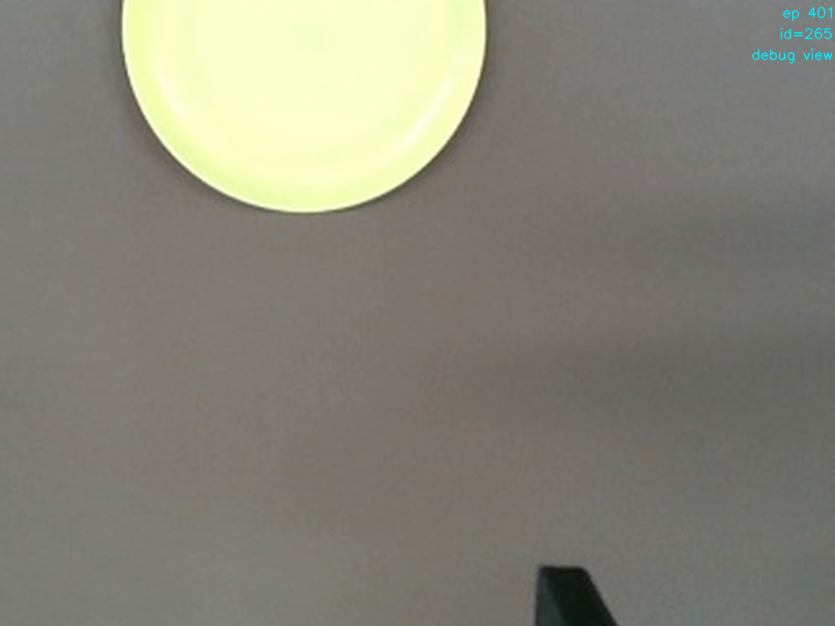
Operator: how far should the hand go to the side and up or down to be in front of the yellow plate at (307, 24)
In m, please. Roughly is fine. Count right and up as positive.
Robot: 0.01, 0.13
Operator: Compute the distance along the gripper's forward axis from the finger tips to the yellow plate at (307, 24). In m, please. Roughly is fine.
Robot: 0.37
